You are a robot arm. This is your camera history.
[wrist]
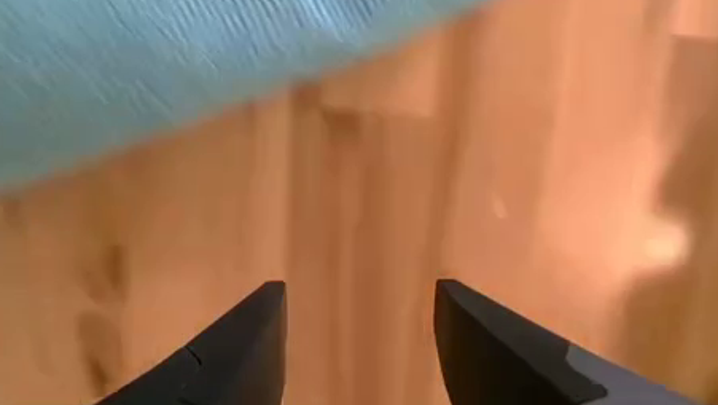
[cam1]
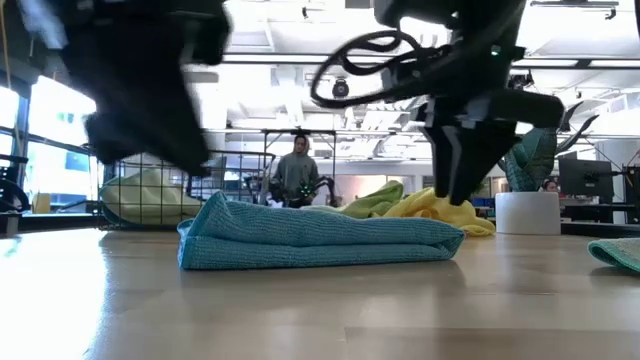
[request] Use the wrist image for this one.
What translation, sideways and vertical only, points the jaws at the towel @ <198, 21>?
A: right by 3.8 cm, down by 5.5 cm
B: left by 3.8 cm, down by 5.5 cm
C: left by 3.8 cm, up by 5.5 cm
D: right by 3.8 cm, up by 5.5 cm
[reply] C
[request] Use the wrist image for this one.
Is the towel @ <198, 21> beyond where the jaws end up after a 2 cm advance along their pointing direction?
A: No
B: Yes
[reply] B
